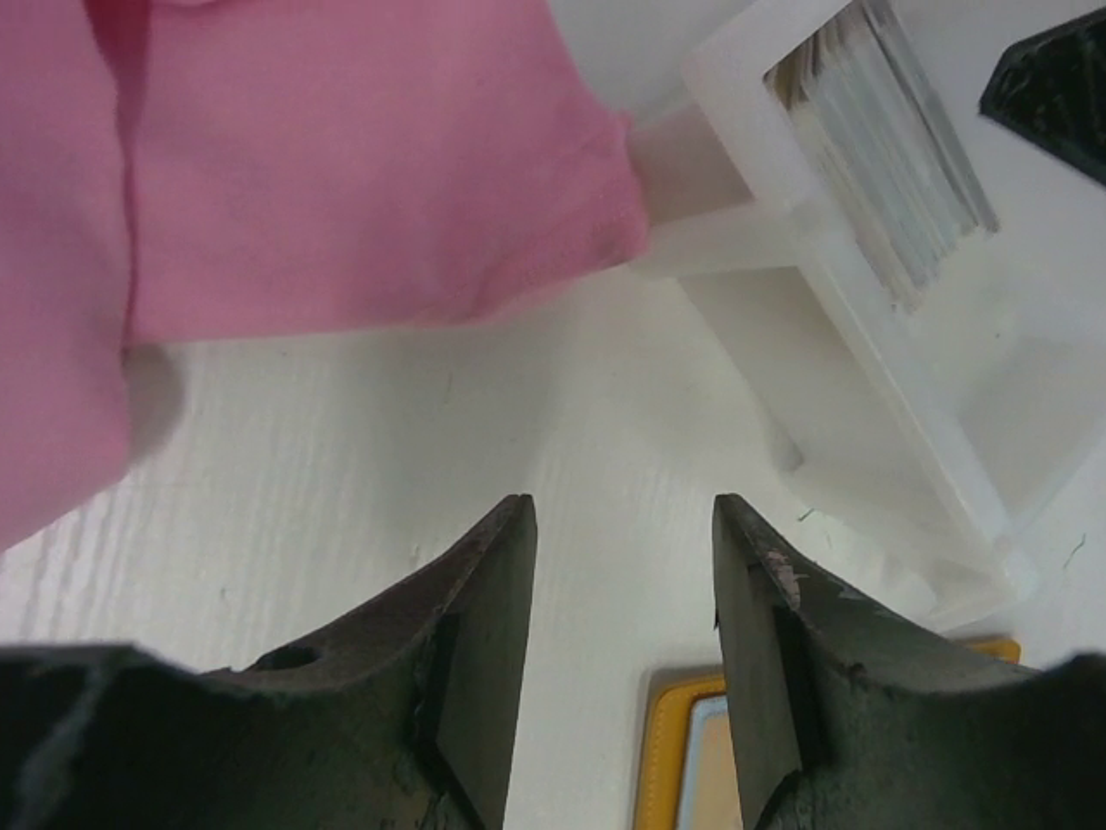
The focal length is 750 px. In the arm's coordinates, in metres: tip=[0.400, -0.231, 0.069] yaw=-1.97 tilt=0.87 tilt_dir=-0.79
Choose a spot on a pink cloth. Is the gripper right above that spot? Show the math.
Pink cloth: at (225, 168)
Spot straight below the gripper: (535, 468)
Gap right in the picture ≈ -0.070 m
Gap up in the picture ≈ 0.071 m
Picture right, in the arm's axes = (cos(yaw), sin(yaw)) = (cos(-1.97), sin(-1.97)) = (-0.389, -0.921)
Picture up, in the arm's axes = (-sin(yaw), cos(yaw)) = (0.921, -0.389)
Move = gap right × picture right + gap up × picture up = -0.070 × (-0.389, -0.921) + 0.071 × (0.921, -0.389) = (0.093, 0.037) m
New position = tip + move = (0.400, -0.231) + (0.093, 0.037) = (0.493, -0.194) m
Distance to move = √(0.093² + 0.037²) = 0.100 m
Lined up (within 0.02 m)? 0.100 ≥ 0.02, so no
